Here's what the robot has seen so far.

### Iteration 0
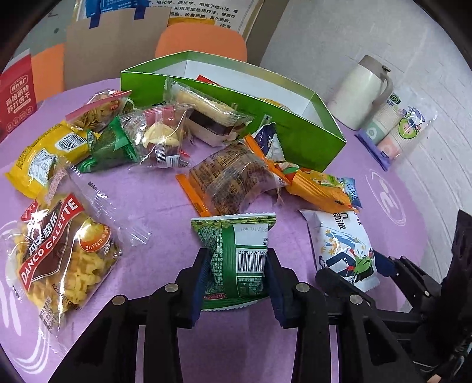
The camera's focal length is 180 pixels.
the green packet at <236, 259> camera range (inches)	4.2
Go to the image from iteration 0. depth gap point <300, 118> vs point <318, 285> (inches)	0.8

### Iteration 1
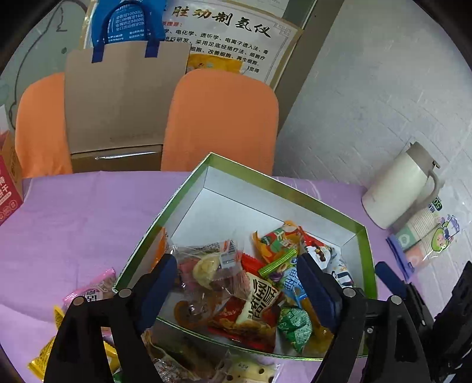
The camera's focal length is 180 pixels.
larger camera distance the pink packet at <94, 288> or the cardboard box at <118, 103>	cardboard box
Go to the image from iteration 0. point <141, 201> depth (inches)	5.2
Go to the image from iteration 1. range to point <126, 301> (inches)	2.4
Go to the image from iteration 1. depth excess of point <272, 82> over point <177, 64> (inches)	12.7
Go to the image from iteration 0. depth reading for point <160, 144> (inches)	5.0
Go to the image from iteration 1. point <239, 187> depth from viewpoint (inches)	10.2
